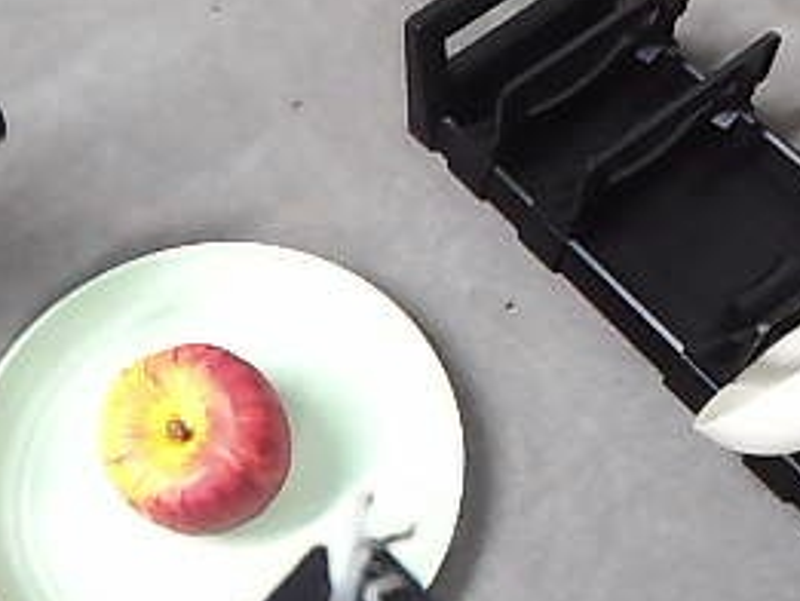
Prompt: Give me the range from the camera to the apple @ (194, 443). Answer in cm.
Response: 50.0 centimetres

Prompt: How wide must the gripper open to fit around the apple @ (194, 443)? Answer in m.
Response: 0.070 metres

